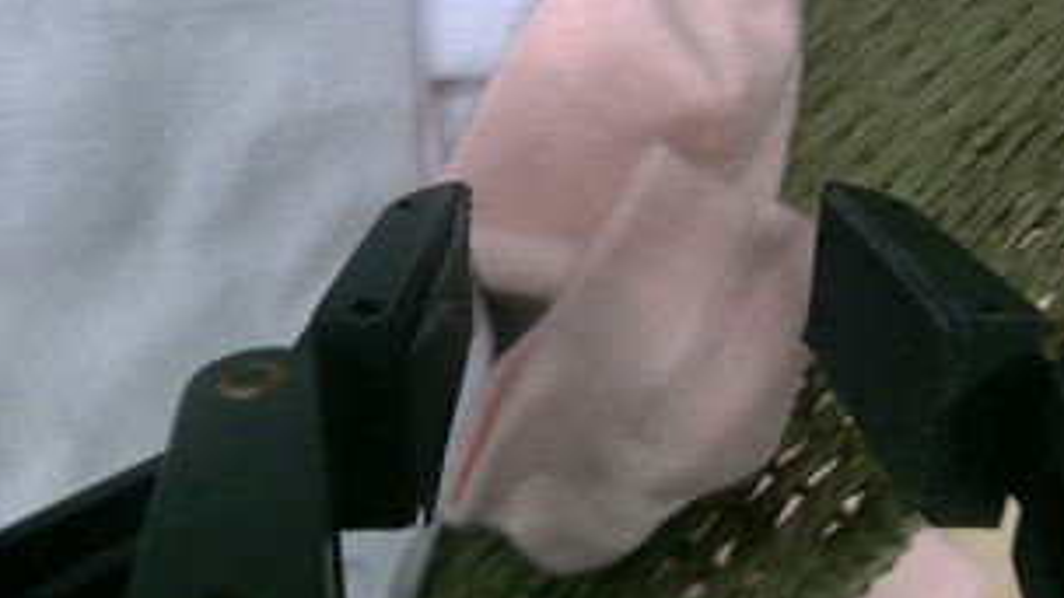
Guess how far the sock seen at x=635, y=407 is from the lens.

103 mm

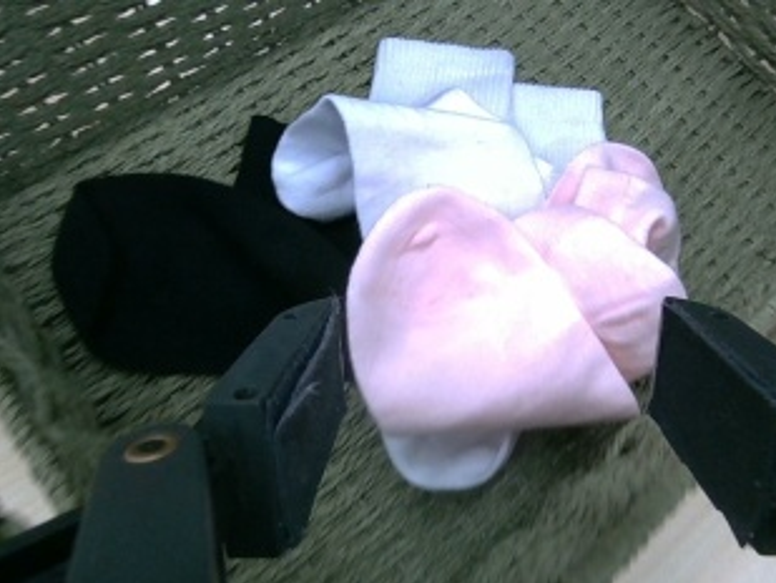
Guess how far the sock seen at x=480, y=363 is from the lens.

176 mm

